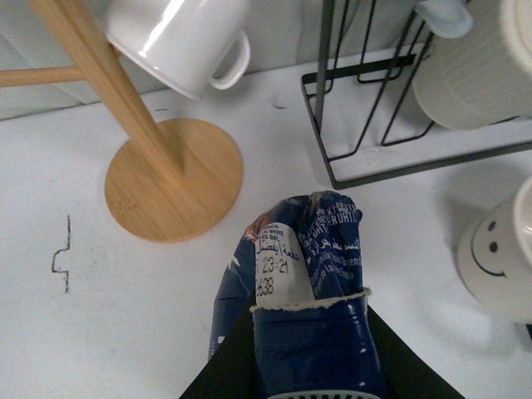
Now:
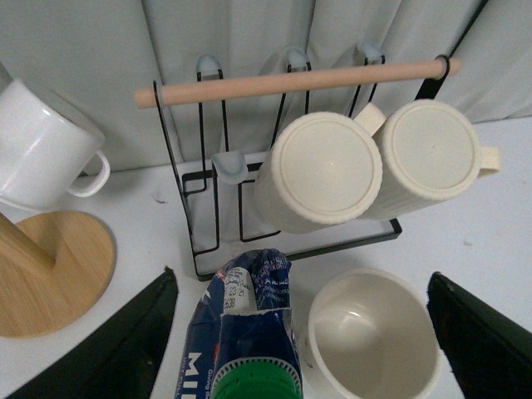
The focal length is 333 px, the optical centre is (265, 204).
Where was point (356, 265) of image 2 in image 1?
[513, 172]
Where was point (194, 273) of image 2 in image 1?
[328, 180]
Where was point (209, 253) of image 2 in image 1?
[343, 160]
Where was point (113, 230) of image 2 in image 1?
[234, 138]
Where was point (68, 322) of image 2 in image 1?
[208, 227]
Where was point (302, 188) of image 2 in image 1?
out of view
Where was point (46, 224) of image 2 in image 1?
[168, 132]
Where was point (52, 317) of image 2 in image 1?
[192, 223]
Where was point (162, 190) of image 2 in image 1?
[279, 95]
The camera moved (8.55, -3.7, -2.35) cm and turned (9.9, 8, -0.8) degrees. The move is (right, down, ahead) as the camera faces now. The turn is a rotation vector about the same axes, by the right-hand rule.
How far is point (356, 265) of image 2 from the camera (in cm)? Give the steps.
Match in image 1: (513, 172)
Lens distortion: small
With the camera's turn undone = (513, 172) rotated by (-9.9, -8, 0.8) degrees = (447, 233)
Disparity in x = 447 - 356 = 91 px
Pixels from centre = 447 - 265 = 182 px
Depth = (focal length * move right - pixels from centre * move ahead) / disparity = (333 * 8.55 - 182 * (-2.35)) / 91 = (2847.15 - (-427.7)) / 91 = 3274.85 / 91 = 36.0 cm
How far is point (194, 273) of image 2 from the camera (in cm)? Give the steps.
Match in image 1: (328, 180)
Lens distortion: small
With the camera's turn undone = (328, 180) rotated by (-9.9, -8, 0.8) degrees = (281, 238)
Disparity in x = 281 - 194 = 87 px
Pixels from centre = 281 - 265 = 16 px
Depth = (focal length * move right - pixels from centre * move ahead) / disparity = (333 * 8.55 - 16 * (-2.35)) / 87 = (2847.15 - (-37.6)) / 87 = 2884.75 / 87 = 33.2 cm
